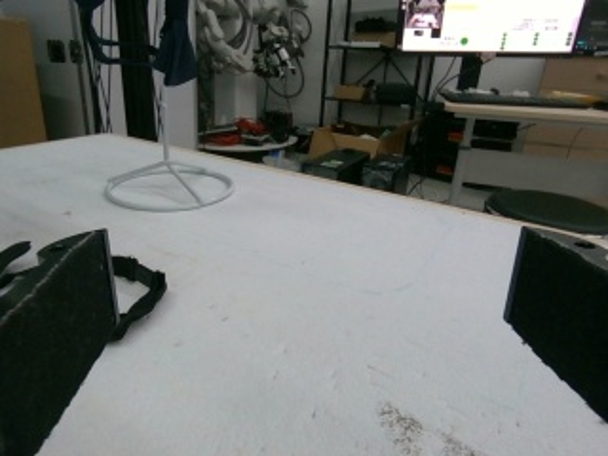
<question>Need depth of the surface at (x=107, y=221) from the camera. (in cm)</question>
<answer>35 centimeters.</answer>
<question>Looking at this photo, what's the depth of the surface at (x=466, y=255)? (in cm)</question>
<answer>34 centimeters.</answer>
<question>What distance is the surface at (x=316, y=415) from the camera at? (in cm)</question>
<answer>18 centimeters.</answer>
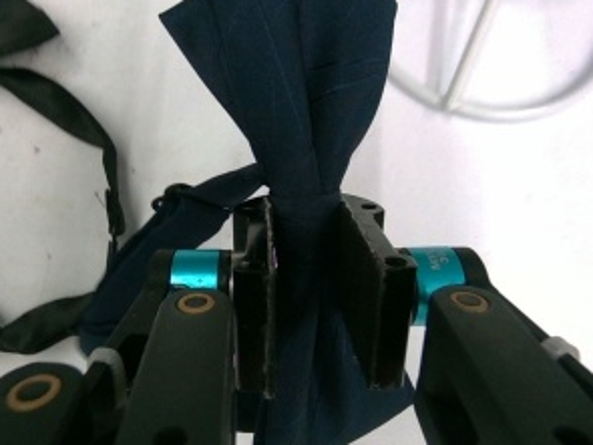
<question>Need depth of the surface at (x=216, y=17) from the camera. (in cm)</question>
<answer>7 centimeters.</answer>
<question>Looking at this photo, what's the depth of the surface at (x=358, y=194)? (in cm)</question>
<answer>18 centimeters.</answer>
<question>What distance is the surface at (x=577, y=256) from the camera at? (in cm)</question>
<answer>20 centimeters.</answer>
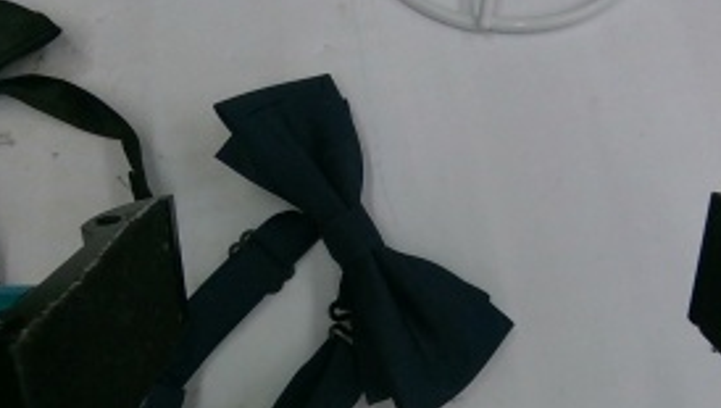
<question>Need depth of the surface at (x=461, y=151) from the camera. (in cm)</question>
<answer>21 centimeters.</answer>
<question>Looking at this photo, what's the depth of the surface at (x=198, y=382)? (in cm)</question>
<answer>19 centimeters.</answer>
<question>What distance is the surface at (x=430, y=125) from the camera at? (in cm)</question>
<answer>22 centimeters.</answer>
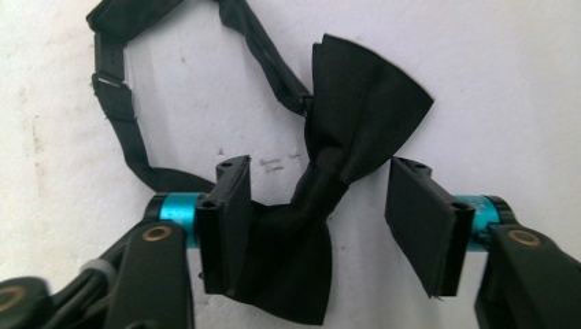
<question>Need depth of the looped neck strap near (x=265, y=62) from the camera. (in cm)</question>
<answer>11 centimeters.</answer>
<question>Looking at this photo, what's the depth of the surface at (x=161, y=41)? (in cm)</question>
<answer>13 centimeters.</answer>
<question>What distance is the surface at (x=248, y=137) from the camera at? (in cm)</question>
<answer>12 centimeters.</answer>
